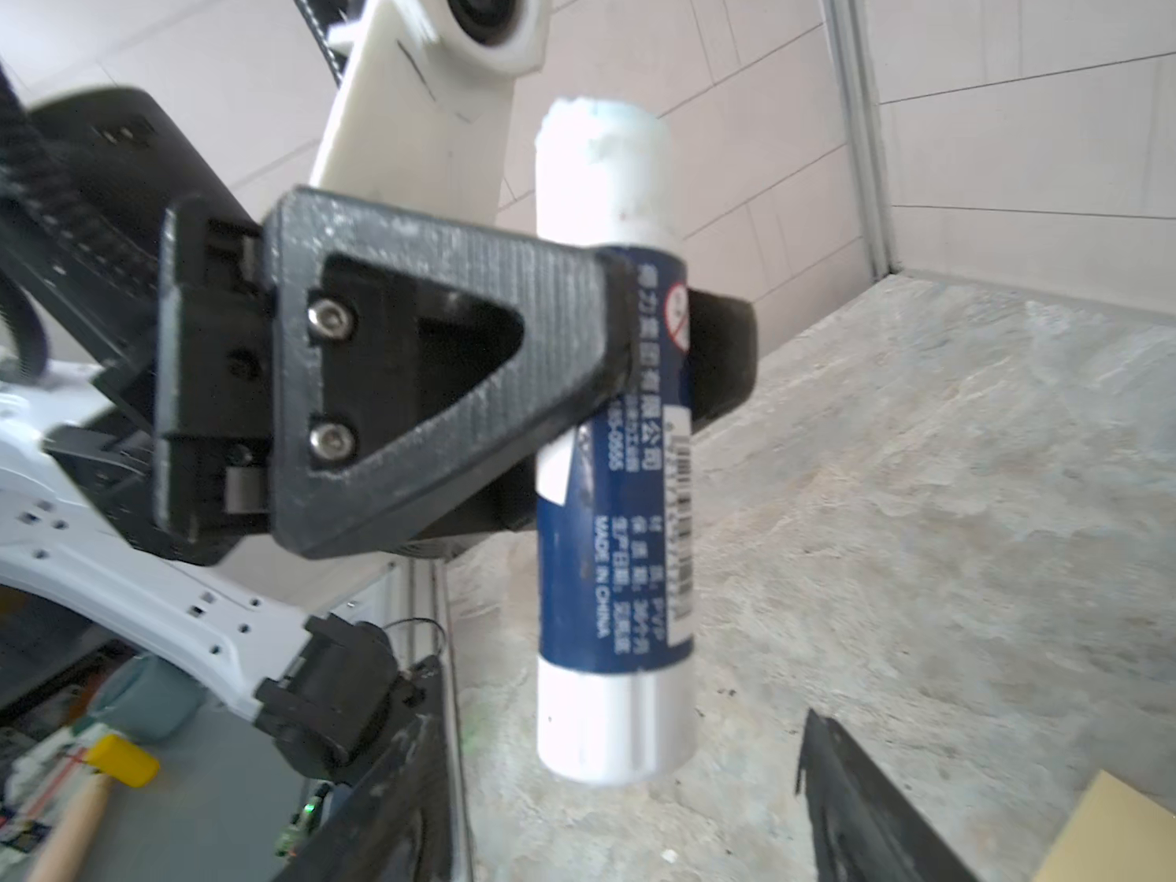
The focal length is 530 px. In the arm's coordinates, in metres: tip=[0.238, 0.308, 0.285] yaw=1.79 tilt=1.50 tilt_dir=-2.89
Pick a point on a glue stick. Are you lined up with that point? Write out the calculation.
Glue stick: pixel (612, 591)
Where the gripper would land if lowered vertically: (615, 751)
Error right in the picture ≈ 0.014 m
Error up in the picture ≈ 0.000 m
Picture right, in the arm's axes = (cos(yaw), sin(yaw)) = (cos(1.79), sin(1.79)) = (-0.217, 0.976)
Picture up, in the arm's axes = (-sin(yaw), cos(yaw)) = (-0.976, -0.217)
Move = error right × picture right + error up × picture up = 0.014 × (-0.217, 0.976) + 0.000 × (-0.976, -0.217) = (-0.003, 0.014) m
Goal = tip + move = (0.238, 0.308) + (-0.003, 0.014) = (0.235, 0.322) m
Length of the move = √((-0.003)² + 0.014²) = 0.014 m
Lined up (within 0.02 m)? 0.014 < 0.02, so yes
